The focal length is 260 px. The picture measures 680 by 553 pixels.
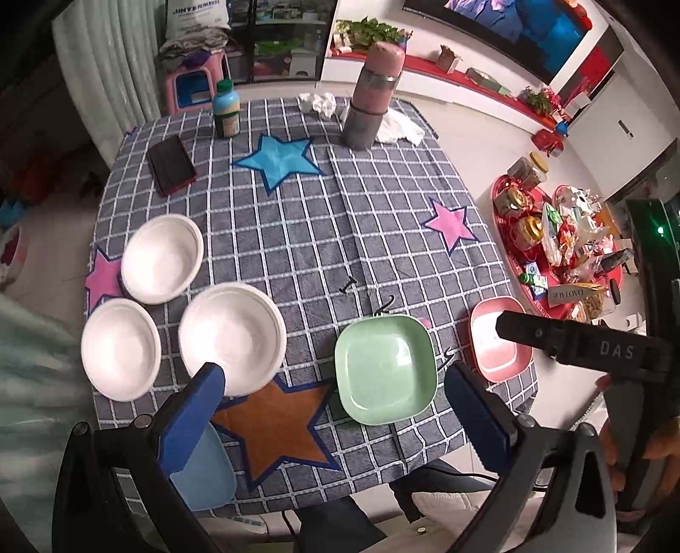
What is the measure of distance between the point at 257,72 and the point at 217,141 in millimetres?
1421

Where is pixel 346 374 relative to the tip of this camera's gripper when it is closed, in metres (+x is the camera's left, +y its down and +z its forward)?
(-0.013, 0.086, 0.201)

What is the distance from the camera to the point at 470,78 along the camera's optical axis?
1465mm

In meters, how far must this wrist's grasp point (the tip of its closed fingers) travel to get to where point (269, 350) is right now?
0.196

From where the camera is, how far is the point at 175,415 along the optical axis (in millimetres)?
66

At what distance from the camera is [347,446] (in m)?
0.302

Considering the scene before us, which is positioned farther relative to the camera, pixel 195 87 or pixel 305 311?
pixel 195 87

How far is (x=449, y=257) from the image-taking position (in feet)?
1.432

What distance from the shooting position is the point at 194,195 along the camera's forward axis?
38.6 cm

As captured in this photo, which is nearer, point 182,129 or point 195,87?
point 182,129

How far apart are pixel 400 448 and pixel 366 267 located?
27.7cm

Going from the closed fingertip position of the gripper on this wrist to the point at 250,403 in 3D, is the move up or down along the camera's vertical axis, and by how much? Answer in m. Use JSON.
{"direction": "down", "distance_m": 0.121}

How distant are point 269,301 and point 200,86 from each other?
1603mm

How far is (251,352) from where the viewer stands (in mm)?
317

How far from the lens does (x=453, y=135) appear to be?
4.877 feet

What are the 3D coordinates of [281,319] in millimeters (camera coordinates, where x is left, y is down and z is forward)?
(65, 43, 303)

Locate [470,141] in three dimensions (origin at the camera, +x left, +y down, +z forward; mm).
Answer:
(-982, -1044, 1518)

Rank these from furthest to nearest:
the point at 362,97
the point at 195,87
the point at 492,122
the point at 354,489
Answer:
1. the point at 492,122
2. the point at 195,87
3. the point at 362,97
4. the point at 354,489

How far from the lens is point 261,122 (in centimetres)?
47.0

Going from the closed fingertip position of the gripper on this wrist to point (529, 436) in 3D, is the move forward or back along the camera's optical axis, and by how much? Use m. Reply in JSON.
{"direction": "back", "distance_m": 0.076}

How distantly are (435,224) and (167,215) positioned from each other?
46.4 cm

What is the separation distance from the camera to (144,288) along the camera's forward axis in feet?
1.017

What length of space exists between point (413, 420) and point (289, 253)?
307 millimetres

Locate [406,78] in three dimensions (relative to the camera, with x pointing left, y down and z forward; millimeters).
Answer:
(-503, -1478, 1398)

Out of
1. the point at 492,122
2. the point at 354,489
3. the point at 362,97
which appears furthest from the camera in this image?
the point at 492,122

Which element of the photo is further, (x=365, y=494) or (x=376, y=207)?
(x=365, y=494)

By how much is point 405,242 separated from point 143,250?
1.416 ft
